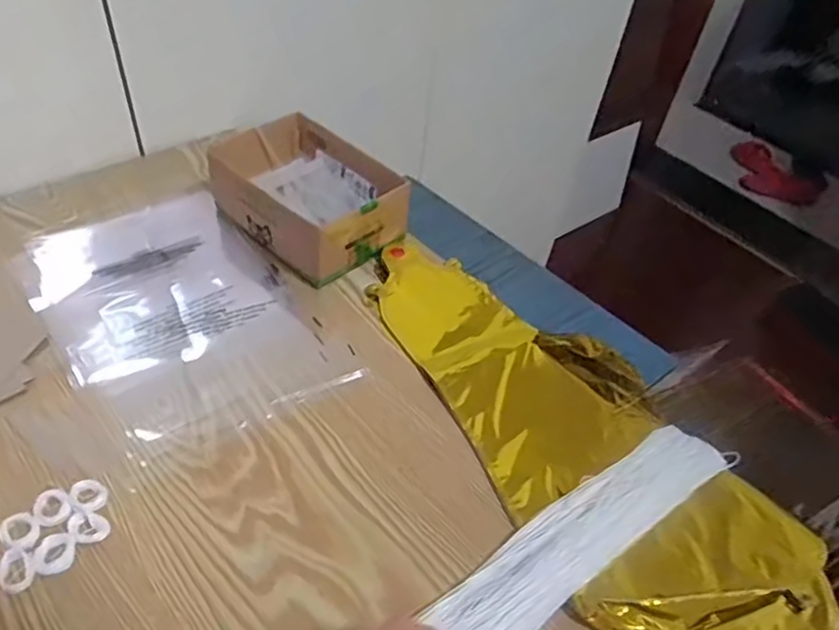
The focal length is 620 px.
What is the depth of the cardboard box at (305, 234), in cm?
64.5
